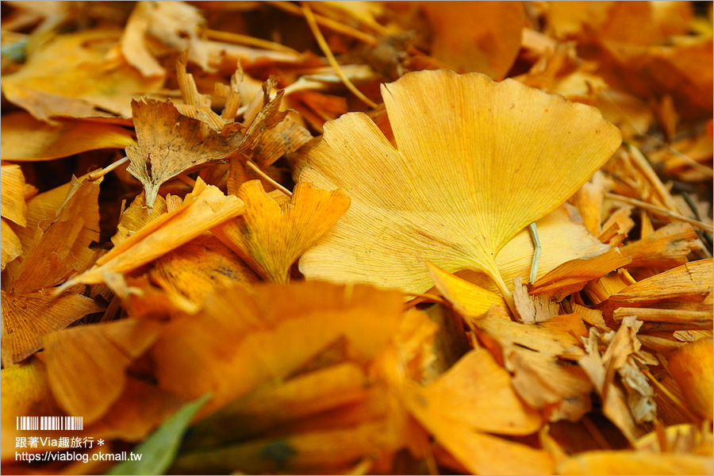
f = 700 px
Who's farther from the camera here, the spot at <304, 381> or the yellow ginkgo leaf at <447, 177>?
The yellow ginkgo leaf at <447, 177>
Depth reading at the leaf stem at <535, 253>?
~0.134 m
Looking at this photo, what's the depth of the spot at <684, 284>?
~0.131 m
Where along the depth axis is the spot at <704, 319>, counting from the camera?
~0.124 m
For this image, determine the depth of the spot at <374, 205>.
~0.132 m
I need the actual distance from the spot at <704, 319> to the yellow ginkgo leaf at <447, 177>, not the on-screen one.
~0.052 m
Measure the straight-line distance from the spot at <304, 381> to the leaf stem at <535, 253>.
~0.056 m
